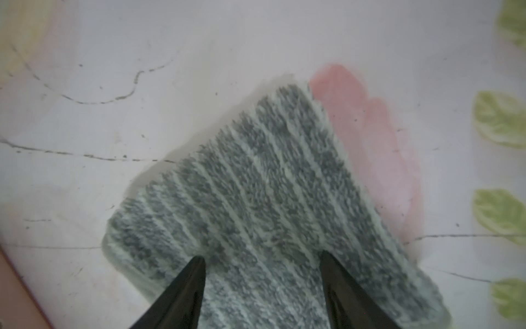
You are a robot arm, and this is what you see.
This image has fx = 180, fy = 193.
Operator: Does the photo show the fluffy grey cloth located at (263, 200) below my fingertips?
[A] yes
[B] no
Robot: B
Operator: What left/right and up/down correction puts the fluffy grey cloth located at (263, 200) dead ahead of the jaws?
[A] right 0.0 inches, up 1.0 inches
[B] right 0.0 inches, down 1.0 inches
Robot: A
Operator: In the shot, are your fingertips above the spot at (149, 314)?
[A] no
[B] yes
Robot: B
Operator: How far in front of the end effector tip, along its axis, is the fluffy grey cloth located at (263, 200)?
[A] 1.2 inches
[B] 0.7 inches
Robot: B
